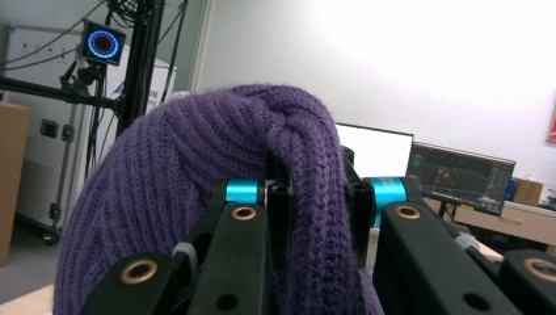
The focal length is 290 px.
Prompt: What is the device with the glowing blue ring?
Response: A camera

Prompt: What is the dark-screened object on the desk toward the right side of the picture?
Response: A computer monitor

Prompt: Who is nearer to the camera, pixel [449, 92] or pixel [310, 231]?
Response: pixel [310, 231]

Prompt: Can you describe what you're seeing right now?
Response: My black gripper with blue bands is holding a purple ribbed knit item, with monitors on a desk, a white wall and a camera on a black frame in the background.

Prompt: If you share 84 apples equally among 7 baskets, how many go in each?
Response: 12 apples

